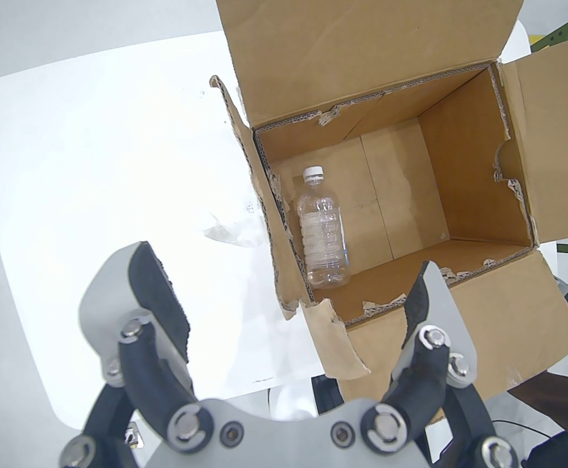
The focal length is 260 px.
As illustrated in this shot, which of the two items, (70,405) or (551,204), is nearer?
(551,204)

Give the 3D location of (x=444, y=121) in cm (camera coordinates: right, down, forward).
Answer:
(24.6, -17.4, 39.4)

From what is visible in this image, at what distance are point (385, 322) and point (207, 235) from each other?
0.960ft

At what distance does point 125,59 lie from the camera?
408mm

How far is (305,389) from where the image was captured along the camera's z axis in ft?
2.476

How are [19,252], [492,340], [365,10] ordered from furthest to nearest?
[19,252] → [492,340] → [365,10]

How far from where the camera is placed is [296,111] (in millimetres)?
273

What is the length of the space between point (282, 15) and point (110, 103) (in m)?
0.340

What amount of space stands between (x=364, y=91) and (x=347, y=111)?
0.033 m

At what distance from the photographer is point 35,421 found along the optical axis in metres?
0.951

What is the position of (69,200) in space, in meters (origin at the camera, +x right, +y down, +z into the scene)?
(-0.334, -0.053, 0.402)

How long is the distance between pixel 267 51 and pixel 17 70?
130.3 centimetres

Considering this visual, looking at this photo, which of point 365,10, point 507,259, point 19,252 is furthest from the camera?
point 19,252

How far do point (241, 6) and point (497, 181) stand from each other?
35.8 centimetres

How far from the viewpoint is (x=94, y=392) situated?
411 mm

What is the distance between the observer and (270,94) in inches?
9.85

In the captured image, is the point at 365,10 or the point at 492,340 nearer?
the point at 365,10

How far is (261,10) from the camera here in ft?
0.636

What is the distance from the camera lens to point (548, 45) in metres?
0.695

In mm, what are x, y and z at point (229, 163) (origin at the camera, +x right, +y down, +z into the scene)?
(-87, -113, 426)

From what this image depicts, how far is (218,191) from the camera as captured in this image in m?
0.425

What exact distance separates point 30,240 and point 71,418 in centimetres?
30.8

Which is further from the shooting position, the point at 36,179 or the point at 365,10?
the point at 36,179
